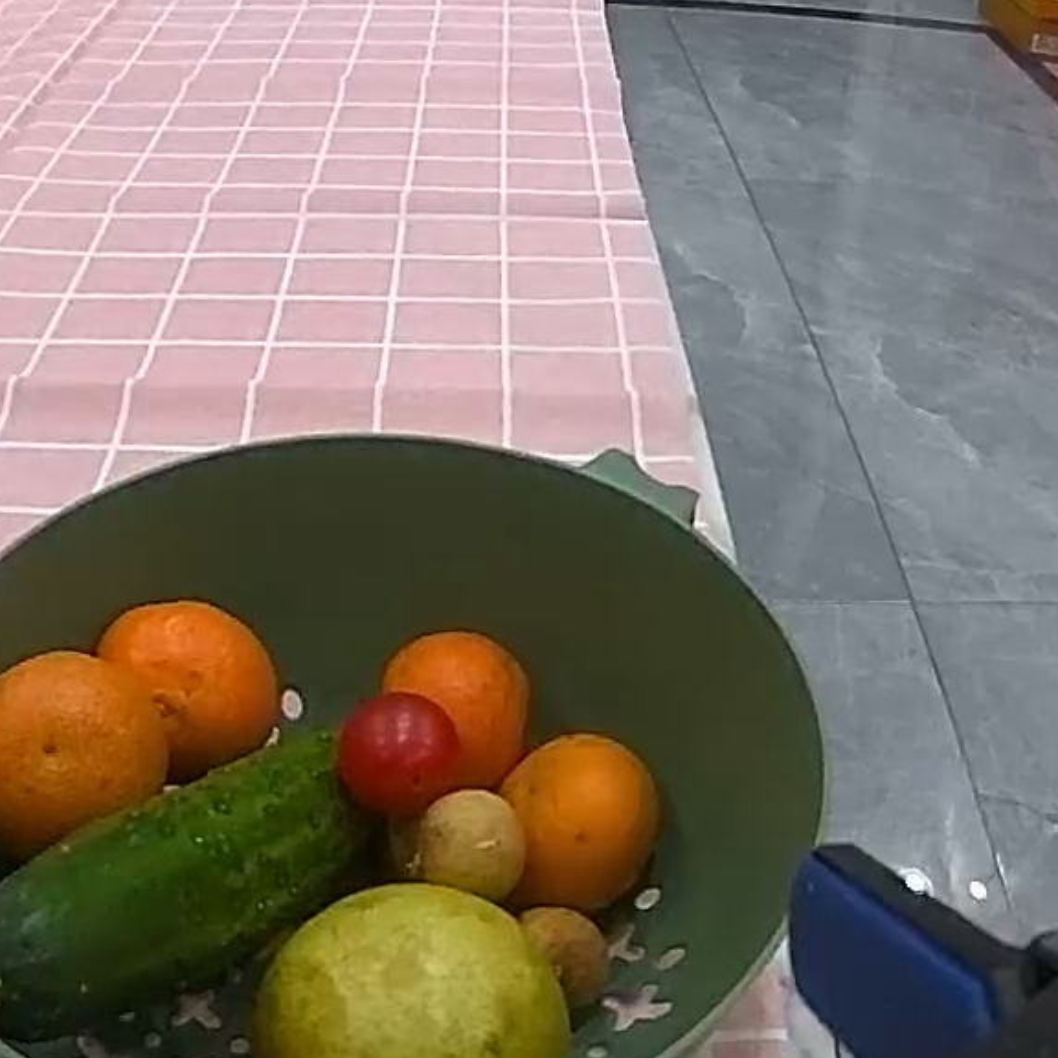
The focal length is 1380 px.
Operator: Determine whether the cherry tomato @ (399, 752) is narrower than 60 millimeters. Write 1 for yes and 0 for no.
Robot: 1
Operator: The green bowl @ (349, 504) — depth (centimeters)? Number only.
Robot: 35.0
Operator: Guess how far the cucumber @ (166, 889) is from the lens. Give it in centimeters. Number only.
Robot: 26.2
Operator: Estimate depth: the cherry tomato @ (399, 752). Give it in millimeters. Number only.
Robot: 306
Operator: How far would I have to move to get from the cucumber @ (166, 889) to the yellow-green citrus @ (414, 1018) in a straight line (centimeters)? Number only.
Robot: 5.6
